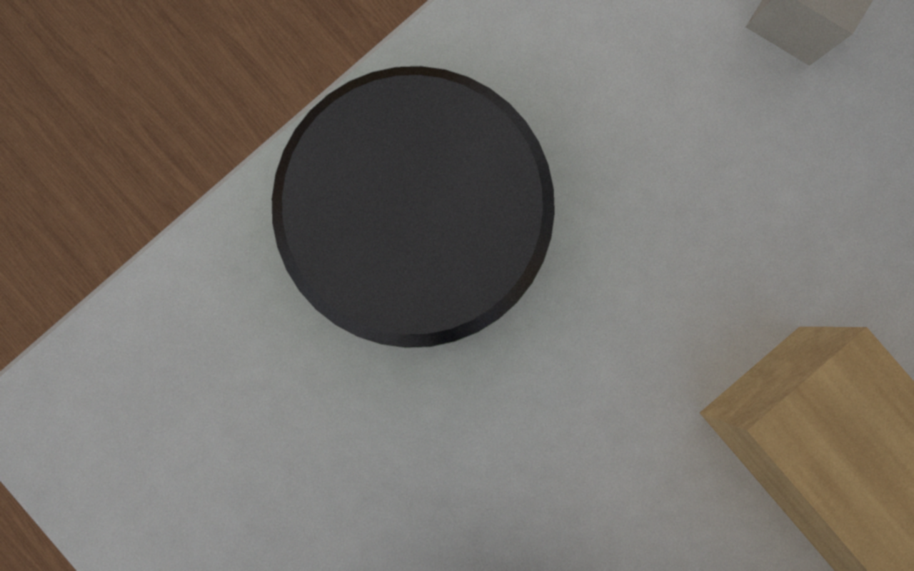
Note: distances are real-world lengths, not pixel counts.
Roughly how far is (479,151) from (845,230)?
0.13 meters

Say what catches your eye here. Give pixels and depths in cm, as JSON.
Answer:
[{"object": "can", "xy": [413, 206], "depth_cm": 25.2}]

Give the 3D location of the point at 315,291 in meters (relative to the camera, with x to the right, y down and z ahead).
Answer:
(-0.042, 0.002, 0.251)

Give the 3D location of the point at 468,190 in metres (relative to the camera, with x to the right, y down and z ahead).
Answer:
(0.003, -0.028, 0.252)

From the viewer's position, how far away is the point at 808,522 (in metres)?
0.26

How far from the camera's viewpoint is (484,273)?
0.825 feet

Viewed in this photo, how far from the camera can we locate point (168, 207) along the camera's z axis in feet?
3.60

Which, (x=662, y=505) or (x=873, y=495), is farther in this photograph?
(x=662, y=505)

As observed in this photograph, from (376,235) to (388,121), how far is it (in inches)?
1.34

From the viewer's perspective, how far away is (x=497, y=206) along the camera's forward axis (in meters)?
0.25

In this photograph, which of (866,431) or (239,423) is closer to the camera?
(866,431)

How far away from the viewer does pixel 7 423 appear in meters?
0.28

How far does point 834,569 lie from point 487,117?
0.18 metres

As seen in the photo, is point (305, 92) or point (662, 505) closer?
point (662, 505)

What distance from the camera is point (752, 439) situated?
9.42 inches

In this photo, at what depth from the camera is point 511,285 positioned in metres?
0.25

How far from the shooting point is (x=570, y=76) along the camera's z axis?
289 mm

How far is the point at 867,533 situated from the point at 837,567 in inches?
1.68
